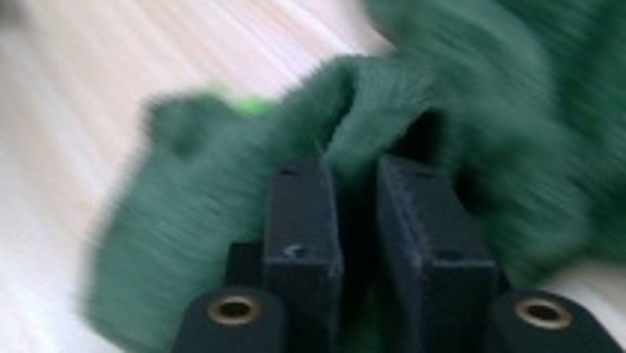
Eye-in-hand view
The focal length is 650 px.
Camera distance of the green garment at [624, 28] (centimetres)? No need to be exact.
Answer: 15 centimetres
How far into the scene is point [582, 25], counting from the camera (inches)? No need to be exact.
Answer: 6 inches
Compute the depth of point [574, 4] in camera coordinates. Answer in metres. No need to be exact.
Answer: 0.16 metres
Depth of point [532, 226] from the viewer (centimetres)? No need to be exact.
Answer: 15 centimetres
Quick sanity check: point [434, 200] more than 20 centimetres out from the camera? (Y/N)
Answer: N
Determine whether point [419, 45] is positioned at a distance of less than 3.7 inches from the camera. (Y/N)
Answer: N
